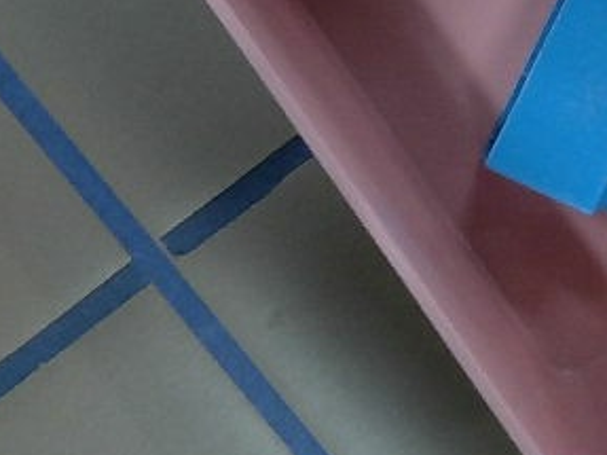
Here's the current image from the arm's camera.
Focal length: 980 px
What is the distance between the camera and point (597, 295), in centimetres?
33.4 centimetres
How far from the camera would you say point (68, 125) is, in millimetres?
351 millimetres
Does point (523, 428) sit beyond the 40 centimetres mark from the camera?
No
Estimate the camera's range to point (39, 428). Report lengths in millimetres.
371 millimetres
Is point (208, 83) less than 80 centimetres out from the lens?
Yes
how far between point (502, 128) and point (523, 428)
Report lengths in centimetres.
9.8 centimetres
